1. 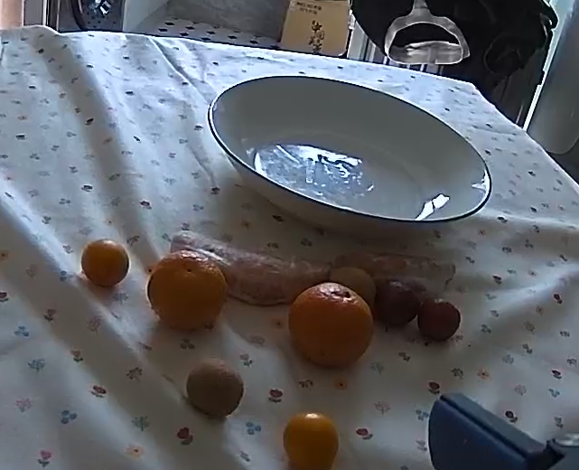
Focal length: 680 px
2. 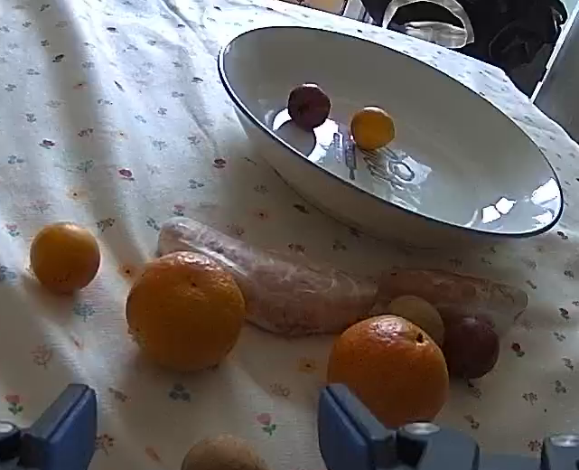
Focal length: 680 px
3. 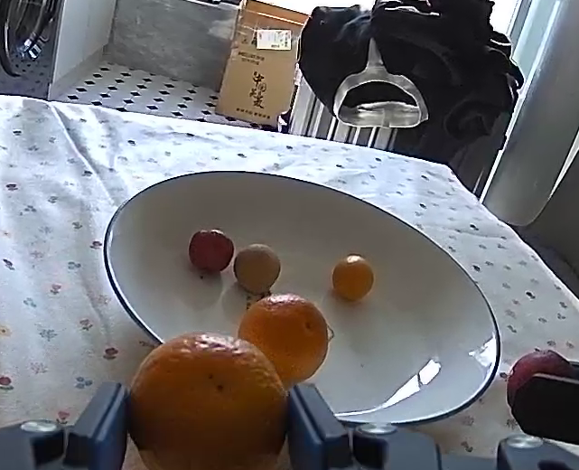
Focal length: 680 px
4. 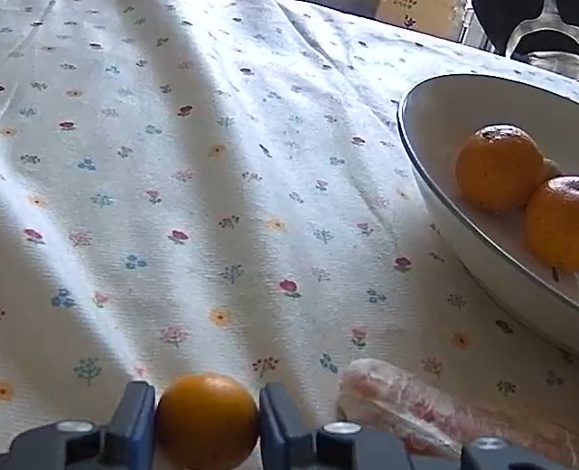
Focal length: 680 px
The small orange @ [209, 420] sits 13.4 centimeters from the camera.
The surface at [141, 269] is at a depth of 22.0 centimeters.
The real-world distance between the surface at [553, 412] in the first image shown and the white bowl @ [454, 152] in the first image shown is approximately 23.8 centimeters.
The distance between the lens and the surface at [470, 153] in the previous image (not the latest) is 134.5 centimeters.
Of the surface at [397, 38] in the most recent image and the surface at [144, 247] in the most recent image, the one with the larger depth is the surface at [397, 38] in the most recent image.
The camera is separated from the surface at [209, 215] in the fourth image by 24.9 centimeters.
